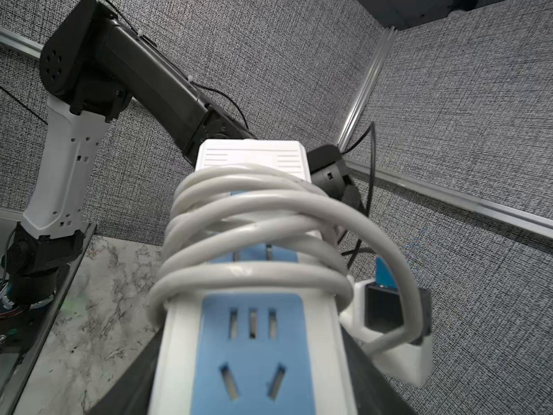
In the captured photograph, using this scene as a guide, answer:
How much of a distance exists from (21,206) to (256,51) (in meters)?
0.811

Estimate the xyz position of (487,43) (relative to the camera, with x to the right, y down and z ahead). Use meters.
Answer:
(0.555, -0.407, 0.669)

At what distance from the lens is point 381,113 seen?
0.889 m

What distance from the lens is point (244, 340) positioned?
6.8 cm

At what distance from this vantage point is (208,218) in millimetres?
79

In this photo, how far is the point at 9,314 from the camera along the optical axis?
0.336 metres

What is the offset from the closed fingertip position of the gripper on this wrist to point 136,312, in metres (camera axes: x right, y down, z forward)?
(-0.296, 0.165, 0.382)

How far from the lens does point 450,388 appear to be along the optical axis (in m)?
0.561

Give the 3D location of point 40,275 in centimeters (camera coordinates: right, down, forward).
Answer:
(-40.8, 11.1, 36.0)

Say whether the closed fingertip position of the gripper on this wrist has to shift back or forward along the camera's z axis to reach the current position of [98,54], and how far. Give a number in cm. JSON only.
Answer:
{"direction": "forward", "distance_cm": 16.0}

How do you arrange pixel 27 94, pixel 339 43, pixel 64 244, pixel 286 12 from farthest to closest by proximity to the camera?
pixel 339 43 > pixel 286 12 > pixel 27 94 > pixel 64 244

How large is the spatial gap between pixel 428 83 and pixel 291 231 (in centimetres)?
91.0

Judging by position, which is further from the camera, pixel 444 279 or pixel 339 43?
pixel 339 43

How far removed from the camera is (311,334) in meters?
0.071

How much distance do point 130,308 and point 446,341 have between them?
2.360 ft

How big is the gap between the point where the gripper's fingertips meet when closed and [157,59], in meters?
0.284

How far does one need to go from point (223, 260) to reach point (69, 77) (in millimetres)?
336

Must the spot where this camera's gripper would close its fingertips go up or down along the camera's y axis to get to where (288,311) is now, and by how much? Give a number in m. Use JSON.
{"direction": "up", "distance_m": 0.018}

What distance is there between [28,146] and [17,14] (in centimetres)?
28.6

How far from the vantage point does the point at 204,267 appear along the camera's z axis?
0.230 ft

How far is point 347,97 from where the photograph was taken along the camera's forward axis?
0.941 m

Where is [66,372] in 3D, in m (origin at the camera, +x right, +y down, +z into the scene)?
(-0.322, 0.235, 0.325)

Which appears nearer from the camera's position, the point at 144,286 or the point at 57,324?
the point at 57,324

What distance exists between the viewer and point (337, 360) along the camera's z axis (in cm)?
6.8

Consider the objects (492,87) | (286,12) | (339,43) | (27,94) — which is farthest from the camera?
(339,43)

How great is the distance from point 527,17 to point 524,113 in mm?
241
